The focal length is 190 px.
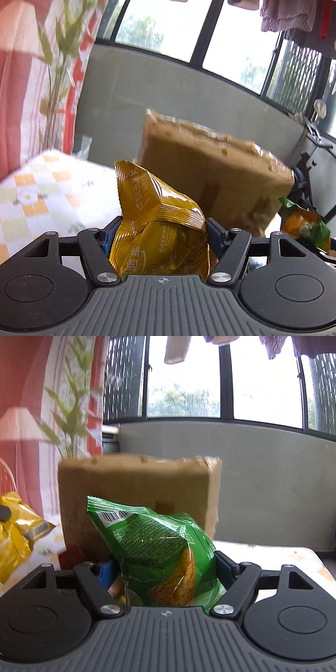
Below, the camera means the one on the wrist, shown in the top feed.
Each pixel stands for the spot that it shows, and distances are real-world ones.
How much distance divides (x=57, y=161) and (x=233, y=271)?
0.586 m

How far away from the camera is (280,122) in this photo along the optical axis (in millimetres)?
1663

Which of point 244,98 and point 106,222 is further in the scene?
point 244,98

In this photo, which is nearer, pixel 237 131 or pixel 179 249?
pixel 179 249

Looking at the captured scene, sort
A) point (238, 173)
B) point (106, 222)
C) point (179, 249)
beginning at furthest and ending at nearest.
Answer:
point (106, 222)
point (238, 173)
point (179, 249)

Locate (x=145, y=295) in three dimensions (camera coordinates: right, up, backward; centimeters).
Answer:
(-0.7, -3.9, -5.0)

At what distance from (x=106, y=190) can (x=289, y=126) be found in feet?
6.332

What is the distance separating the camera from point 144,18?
1.262 meters

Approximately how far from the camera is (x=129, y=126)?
1513 millimetres

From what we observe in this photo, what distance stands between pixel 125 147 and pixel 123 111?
0.305m

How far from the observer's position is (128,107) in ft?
4.731

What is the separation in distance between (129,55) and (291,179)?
1.401 metres

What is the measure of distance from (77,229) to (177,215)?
0.953 ft

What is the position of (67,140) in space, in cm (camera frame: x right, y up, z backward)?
(-44.5, 12.2, -76.8)

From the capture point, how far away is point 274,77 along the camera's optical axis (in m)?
1.621

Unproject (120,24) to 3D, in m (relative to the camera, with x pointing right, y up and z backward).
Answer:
(-0.385, 1.205, -1.258)

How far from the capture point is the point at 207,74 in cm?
151.7

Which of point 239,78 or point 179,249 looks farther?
point 239,78

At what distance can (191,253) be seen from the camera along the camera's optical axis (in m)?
0.113

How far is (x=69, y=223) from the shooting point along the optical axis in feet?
1.094

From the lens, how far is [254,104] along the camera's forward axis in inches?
61.42

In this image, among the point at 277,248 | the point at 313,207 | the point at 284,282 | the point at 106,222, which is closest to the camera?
the point at 284,282

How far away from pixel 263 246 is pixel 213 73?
67.32 inches
